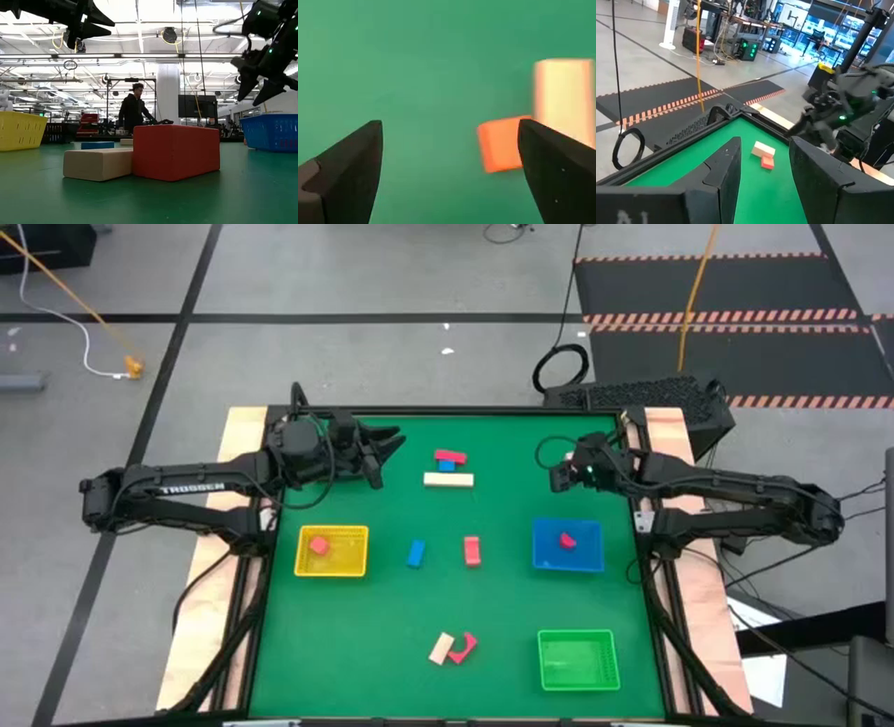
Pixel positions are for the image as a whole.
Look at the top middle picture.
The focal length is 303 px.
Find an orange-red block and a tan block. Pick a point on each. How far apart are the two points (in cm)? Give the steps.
Orange-red block: at (502, 143), depth ~ 19.1 cm
Tan block: at (567, 97), depth ~ 18.4 cm
Offset across the image ~ 4.8 cm
Depth offset = 19.1 - 18.4 = 0.7 cm
Straight-line distance = sqrt(offset across the image**2 + depth offset**2) = sqrt(4.8**2 + 0.7**2) = 4.9 cm
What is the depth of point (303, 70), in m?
0.265
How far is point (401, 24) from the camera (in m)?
0.259
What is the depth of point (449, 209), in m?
0.201
